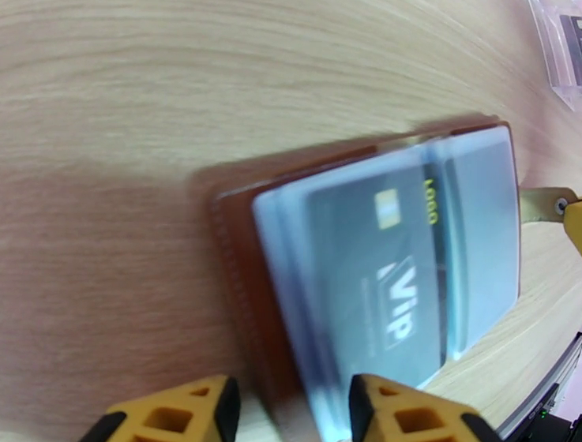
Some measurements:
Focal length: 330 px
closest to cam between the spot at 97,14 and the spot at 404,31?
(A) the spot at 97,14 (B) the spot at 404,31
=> A
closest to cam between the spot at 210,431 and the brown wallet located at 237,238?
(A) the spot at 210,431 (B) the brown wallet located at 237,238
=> A
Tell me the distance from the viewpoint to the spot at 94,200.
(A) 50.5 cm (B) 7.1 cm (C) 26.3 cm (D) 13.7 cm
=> B
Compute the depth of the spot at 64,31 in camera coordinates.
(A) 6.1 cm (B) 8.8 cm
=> A
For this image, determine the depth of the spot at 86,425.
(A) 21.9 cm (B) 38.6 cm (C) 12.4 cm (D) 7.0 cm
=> D
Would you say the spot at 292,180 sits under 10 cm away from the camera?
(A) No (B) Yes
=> B
